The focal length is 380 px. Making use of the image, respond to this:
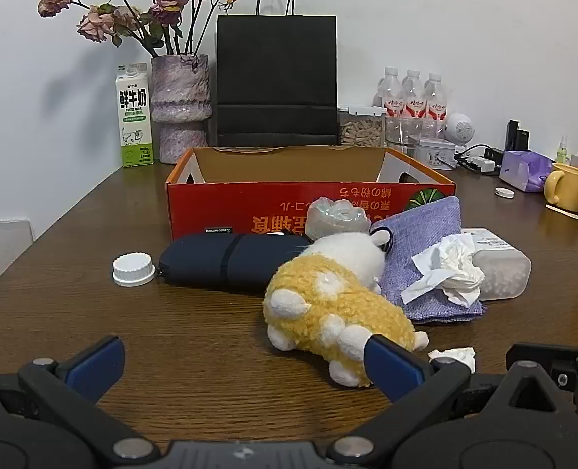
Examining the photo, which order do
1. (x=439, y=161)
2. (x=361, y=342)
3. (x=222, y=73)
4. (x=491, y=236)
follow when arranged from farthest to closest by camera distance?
1. (x=439, y=161)
2. (x=222, y=73)
3. (x=491, y=236)
4. (x=361, y=342)

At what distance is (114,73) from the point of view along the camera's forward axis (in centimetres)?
80.9

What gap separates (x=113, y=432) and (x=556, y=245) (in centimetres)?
58.4

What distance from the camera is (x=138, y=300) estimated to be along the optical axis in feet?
1.016

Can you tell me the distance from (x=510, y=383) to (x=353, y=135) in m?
0.792

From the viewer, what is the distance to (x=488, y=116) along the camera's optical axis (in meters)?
0.940

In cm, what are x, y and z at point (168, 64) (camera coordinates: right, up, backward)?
(-24.6, 36.3, -70.8)

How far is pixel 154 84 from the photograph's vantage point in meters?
0.740

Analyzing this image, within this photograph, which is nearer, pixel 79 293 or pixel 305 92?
pixel 79 293

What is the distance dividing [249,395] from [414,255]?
0.185 metres

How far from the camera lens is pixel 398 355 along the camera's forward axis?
12.1 centimetres

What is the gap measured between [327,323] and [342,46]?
816 millimetres

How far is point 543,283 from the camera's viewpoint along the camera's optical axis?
353mm

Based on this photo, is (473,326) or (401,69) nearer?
(473,326)

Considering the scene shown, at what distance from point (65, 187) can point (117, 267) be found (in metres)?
0.750

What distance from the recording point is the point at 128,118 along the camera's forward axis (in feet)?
2.501

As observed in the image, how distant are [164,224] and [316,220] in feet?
0.718

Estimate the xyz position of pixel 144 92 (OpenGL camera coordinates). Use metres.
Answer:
(-0.315, 0.321, -0.754)

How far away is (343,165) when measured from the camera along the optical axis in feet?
2.064

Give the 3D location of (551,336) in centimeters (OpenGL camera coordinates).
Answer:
(23.8, -8.7, -26.9)

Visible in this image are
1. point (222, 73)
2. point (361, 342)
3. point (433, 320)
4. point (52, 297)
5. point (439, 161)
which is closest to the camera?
point (361, 342)

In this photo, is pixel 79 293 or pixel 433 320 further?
pixel 79 293

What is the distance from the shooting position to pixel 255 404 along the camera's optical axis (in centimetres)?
21.3
